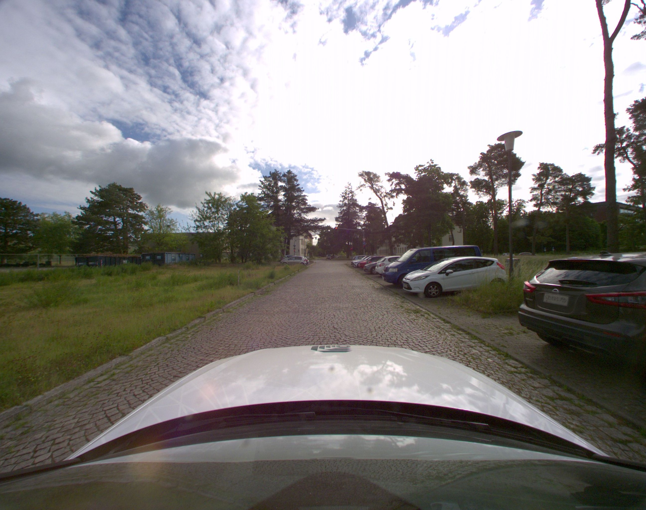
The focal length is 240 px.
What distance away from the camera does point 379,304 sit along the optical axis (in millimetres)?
7745

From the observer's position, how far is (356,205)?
7515 centimetres

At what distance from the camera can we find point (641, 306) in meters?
2.75

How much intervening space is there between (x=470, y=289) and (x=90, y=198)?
2821 inches

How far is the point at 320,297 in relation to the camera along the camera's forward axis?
8.81 meters

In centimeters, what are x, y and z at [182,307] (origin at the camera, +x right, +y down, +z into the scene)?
(-411, 150, 683)

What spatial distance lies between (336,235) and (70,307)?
7026 cm

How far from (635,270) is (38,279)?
75.9 ft

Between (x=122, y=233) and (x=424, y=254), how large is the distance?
2487 inches

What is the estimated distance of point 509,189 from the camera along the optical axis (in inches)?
301

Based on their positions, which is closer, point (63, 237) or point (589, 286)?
point (589, 286)

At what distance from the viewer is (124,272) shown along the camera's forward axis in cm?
1885

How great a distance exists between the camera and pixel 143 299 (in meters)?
7.64

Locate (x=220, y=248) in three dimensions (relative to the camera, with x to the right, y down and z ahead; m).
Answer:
(-13.24, -0.63, 29.81)

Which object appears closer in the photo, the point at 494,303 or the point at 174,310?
the point at 174,310

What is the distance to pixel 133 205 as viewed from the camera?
59261mm

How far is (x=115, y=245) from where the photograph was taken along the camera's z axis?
50727mm

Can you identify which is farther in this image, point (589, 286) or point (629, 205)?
point (629, 205)

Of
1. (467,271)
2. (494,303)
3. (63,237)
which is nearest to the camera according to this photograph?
(494,303)

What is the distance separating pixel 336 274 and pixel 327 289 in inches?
341

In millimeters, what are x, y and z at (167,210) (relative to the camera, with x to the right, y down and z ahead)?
(-39604, -10518, 59891)

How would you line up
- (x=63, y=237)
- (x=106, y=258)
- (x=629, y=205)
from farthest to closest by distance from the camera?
(x=629, y=205) > (x=63, y=237) > (x=106, y=258)

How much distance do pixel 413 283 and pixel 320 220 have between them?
46937 mm
